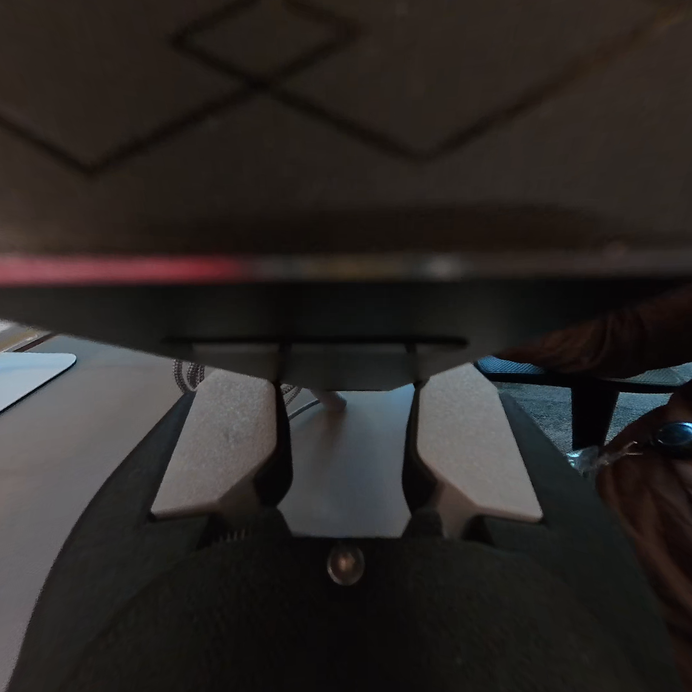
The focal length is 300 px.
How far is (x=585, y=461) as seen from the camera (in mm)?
275

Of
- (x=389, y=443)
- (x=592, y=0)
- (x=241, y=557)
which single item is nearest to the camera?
(x=592, y=0)

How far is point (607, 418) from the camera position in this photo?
17.05 inches

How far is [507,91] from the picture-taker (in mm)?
29

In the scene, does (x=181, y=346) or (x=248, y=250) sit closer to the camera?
(x=248, y=250)

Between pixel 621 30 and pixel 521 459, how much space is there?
0.071 metres

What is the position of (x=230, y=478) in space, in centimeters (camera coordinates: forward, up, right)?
(6.6, -2.9, -2.5)

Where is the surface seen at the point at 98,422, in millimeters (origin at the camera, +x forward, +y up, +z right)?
(289, -72, -235)

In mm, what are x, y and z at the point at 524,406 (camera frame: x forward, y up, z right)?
(1294, -259, 767)

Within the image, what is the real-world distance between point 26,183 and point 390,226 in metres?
0.035

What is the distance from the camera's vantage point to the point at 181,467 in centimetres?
6.9

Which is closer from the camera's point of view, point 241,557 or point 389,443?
point 241,557

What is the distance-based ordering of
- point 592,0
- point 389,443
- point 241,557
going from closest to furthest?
point 592,0 < point 241,557 < point 389,443

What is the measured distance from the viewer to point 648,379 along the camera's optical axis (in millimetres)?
366

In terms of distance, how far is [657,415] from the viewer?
0.274 meters

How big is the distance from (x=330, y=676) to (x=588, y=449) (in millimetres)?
350

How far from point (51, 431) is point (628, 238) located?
1.327 feet

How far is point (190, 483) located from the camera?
0.215 feet

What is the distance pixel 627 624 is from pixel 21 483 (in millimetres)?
358

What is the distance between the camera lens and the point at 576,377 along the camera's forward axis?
402mm

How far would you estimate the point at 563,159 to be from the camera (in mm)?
29

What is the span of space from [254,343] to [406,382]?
6.3 cm
